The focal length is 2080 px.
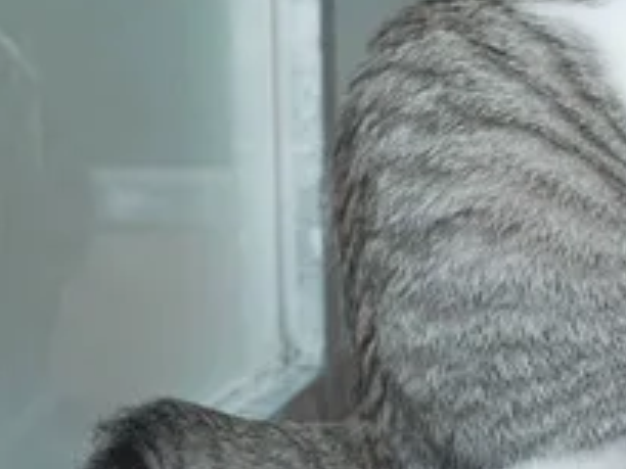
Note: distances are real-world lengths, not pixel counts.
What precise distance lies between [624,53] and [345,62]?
0.59 m

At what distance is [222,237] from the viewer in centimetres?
222

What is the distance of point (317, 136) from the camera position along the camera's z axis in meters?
2.31

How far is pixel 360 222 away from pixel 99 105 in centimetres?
25

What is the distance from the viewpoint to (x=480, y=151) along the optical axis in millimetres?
1824

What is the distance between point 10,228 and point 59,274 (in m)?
0.13

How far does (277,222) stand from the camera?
2336 millimetres

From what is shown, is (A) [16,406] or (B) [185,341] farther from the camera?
(B) [185,341]

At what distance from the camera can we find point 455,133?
1.84 metres

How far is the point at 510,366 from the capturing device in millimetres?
1748

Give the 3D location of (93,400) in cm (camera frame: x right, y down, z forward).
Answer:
(-19, 15, 187)

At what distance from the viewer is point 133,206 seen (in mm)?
1946

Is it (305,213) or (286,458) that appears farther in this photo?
(305,213)

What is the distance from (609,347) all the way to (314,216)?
2.08ft

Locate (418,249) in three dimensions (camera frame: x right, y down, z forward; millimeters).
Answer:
(91, 13, 1797)

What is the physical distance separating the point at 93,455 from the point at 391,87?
1.50 feet

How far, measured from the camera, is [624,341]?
1.76m

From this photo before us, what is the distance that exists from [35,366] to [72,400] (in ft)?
0.31

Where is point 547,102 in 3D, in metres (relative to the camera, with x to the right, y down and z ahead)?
(0.21, -0.12, 1.86)

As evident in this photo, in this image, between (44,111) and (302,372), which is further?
(302,372)

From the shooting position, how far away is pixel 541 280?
1.76 m
